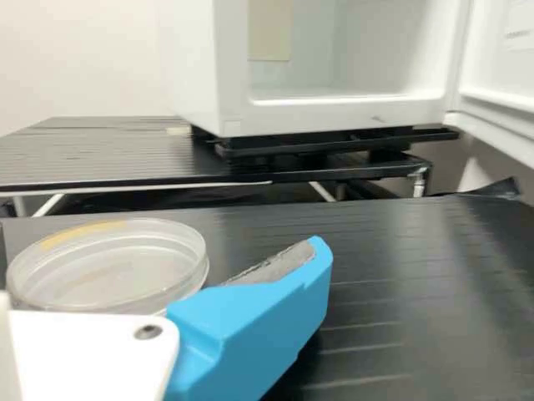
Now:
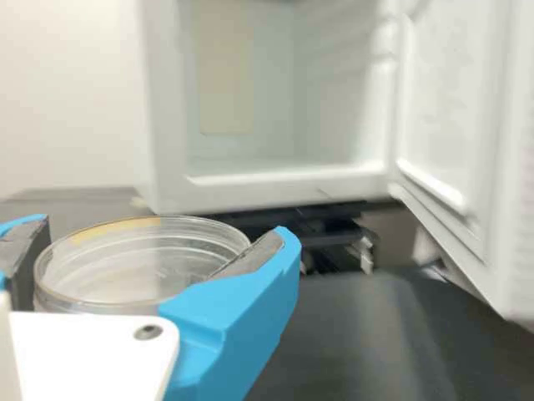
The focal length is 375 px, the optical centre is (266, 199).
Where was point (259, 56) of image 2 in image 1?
out of view
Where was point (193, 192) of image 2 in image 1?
[255, 115]
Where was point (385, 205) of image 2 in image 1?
[439, 135]
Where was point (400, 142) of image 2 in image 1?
[463, 67]
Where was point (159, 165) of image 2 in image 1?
[222, 85]
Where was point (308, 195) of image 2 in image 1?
[366, 121]
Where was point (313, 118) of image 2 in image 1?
[359, 42]
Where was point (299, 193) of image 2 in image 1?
[357, 119]
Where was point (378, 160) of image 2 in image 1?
[437, 87]
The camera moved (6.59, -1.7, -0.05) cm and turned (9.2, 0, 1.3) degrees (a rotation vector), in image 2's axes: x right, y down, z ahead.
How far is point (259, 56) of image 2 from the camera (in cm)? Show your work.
In image 1: out of view, so can't triangulate
Depth by eye ≈ 66.4 cm
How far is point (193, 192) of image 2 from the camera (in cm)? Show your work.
In image 1: (255, 115)
Lens distortion: small
Corrected for the turn = (255, 115) rotated by (-9.2, 0, -1.3) degrees = (254, 177)
Disparity in x = 254 − 193 = 61 px
Pixels from centre = 254 − 266 = -12 px
Depth = (focal length × move right − pixels from centre × move ahead) ÷ disparity = (375 × 6.59 − (-12) × (-0.05)) ÷ 61 = (2471.25 − 0.6) ÷ 61 = 2470.65 ÷ 61 = 40.5 cm
